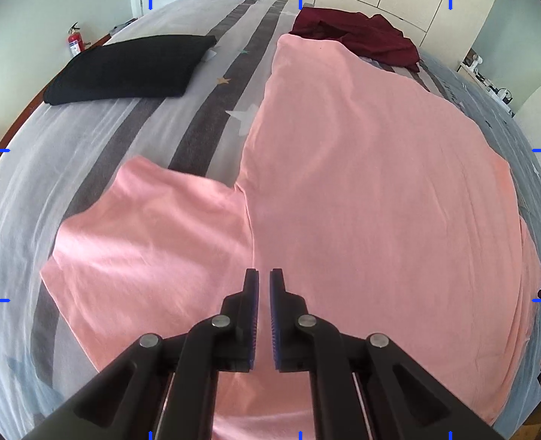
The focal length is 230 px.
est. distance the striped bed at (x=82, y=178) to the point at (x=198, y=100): 17.7 centimeters
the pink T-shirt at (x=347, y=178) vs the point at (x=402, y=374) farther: the pink T-shirt at (x=347, y=178)
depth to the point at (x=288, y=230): 19.9 centimeters
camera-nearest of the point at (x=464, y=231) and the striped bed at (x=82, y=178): the striped bed at (x=82, y=178)
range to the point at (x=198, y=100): 26.6 centimeters
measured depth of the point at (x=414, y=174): 26.2 centimeters
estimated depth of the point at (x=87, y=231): 17.1 centimeters
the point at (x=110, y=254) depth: 16.8 centimeters
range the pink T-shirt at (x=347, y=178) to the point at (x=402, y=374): 21.1 centimeters
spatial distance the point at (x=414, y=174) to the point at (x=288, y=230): 19.9 centimeters
